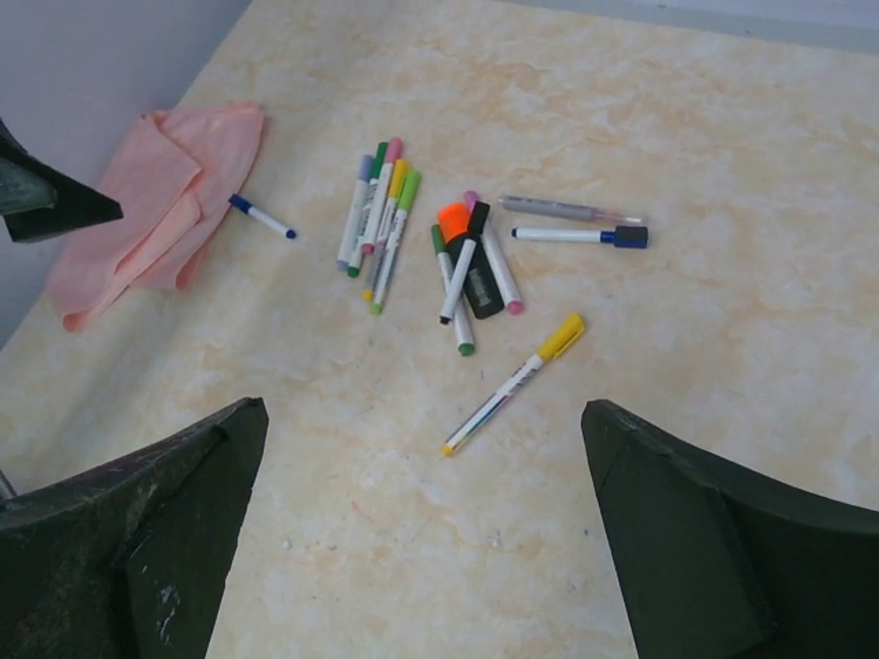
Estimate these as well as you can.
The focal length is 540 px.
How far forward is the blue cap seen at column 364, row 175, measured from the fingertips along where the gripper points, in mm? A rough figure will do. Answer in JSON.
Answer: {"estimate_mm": 372}
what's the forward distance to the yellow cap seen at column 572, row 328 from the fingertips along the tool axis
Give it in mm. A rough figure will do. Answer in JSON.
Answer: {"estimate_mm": 172}
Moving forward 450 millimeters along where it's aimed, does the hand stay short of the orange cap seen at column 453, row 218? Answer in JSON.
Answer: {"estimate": false}
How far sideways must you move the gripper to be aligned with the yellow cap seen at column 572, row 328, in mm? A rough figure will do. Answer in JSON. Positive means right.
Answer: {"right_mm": 100}
